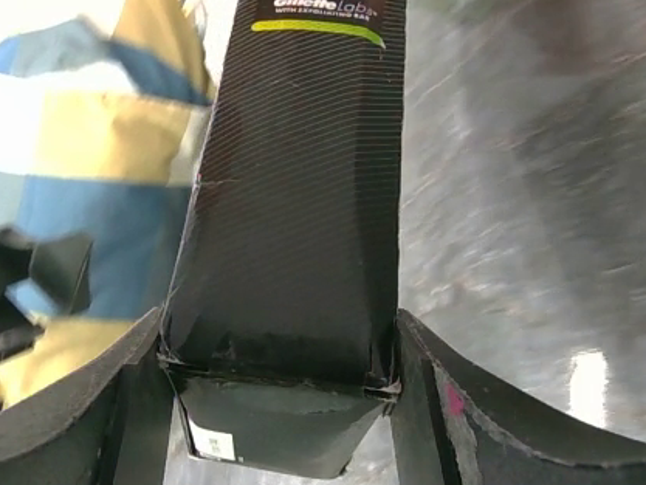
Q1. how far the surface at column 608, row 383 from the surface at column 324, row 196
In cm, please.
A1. 13.4 cm.

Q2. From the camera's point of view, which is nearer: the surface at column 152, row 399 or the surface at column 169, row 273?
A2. The surface at column 152, row 399.

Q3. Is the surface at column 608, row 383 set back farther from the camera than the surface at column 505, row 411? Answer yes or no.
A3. Yes.

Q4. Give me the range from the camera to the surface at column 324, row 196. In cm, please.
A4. 13.9 cm.

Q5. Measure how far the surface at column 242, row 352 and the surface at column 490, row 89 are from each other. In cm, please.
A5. 21.3 cm.

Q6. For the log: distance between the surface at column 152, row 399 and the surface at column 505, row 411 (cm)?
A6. 6.6 cm.

